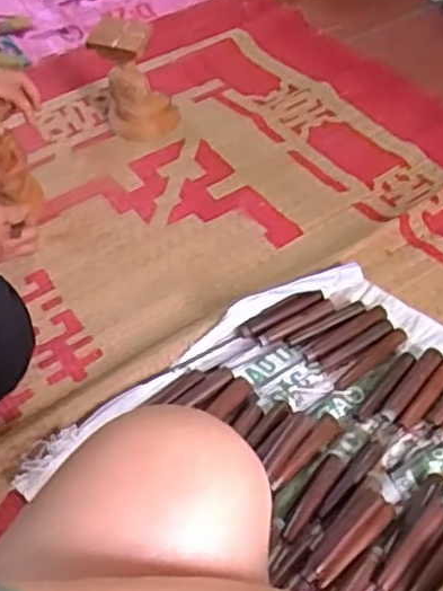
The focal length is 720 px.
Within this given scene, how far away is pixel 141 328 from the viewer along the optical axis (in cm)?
89.6

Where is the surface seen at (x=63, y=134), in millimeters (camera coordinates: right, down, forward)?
(-257, -261, 1172)

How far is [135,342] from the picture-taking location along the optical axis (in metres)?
0.881

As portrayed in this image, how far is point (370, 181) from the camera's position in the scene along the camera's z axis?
1062 mm

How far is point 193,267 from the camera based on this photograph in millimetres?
956

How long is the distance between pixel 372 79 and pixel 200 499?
109.1 cm

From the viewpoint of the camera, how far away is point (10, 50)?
4.434ft

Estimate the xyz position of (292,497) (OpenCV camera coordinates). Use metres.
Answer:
(0.072, 0.207, 0.729)

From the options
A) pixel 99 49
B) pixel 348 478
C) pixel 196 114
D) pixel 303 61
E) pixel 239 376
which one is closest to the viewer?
pixel 348 478

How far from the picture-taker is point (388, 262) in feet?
3.103

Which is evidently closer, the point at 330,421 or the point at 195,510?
the point at 195,510

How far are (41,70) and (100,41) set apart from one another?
12.75 inches

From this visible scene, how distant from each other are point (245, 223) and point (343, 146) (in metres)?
0.233

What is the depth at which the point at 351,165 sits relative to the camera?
1090mm

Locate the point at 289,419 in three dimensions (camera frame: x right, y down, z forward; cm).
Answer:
(7.2, 13.2, 76.4)

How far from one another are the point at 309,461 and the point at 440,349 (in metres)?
0.212

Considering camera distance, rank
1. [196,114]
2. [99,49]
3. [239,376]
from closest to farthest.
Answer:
[239,376] < [99,49] < [196,114]

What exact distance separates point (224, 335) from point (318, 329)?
0.112m

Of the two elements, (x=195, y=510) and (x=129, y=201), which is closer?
(x=195, y=510)

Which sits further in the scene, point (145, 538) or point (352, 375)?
point (352, 375)

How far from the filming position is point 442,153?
109.7 centimetres

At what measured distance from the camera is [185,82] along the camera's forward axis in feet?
4.038

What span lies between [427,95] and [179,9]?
0.517 metres
